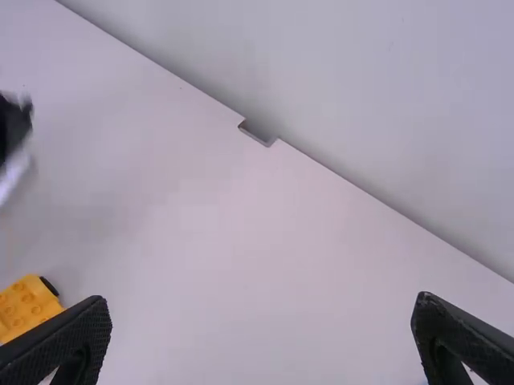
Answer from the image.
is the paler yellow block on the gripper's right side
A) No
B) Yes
A

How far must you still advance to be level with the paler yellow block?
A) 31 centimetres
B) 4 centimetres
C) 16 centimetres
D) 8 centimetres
C

